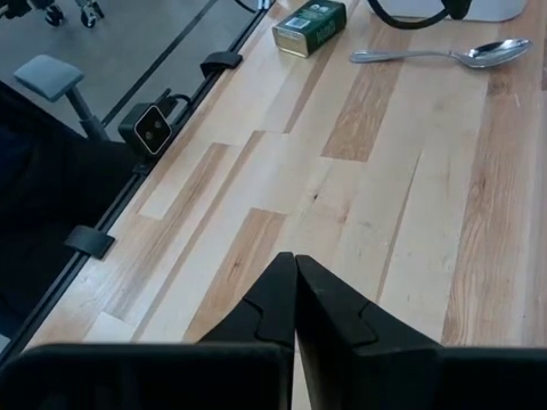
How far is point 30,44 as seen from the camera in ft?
10.246

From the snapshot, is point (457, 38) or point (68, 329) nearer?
point (68, 329)

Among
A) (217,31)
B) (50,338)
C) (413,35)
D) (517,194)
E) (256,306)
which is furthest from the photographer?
(217,31)

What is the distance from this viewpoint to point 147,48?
252.8cm

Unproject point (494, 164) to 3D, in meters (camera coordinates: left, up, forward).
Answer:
(-0.185, 0.034, 0.315)

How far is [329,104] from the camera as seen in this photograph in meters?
0.412

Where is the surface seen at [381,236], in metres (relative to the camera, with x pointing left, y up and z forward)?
(-0.086, -0.025, 0.300)

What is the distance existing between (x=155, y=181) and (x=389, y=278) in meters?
0.264

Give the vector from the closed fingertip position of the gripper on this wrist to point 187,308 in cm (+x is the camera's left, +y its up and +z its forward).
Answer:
(7.8, -6.6, 19.3)

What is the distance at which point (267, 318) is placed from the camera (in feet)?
0.218

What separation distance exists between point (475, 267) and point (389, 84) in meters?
0.225

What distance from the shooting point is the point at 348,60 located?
451mm

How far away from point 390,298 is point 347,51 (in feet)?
1.061

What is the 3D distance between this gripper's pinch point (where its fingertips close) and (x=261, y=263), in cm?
20.5

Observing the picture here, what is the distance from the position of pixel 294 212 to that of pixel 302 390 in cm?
14.7

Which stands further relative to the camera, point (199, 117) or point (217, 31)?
point (217, 31)

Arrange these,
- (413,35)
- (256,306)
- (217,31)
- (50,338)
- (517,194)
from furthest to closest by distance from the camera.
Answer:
(217,31) → (413,35) → (50,338) → (517,194) → (256,306)

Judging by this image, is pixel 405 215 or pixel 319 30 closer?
pixel 405 215

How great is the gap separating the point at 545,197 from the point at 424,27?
0.260 metres

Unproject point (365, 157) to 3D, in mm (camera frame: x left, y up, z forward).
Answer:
(-86, 45, 354)

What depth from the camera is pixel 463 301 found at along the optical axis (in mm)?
255

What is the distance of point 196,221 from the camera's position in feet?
1.169

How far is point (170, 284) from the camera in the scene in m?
0.321

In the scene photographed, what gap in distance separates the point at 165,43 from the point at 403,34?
2393 mm

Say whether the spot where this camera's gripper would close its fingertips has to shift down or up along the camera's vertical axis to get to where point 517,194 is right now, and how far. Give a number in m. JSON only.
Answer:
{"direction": "up", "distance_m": 0.028}

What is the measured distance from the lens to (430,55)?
1.381 ft

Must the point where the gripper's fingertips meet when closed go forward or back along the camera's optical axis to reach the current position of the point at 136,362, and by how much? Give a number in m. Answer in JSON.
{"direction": "back", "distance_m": 0.075}
